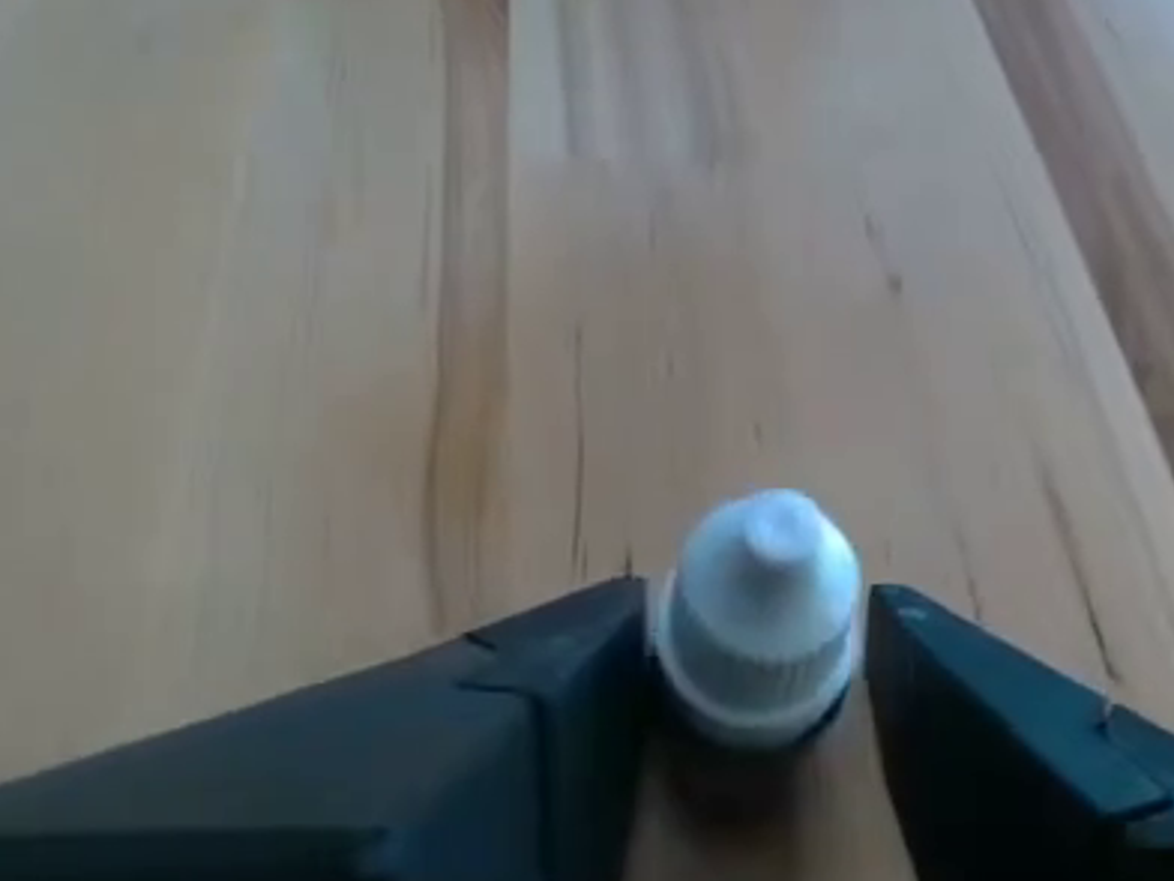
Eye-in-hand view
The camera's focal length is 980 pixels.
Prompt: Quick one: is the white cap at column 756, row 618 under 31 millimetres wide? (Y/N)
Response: Y

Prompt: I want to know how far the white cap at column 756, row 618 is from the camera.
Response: about 71 millimetres

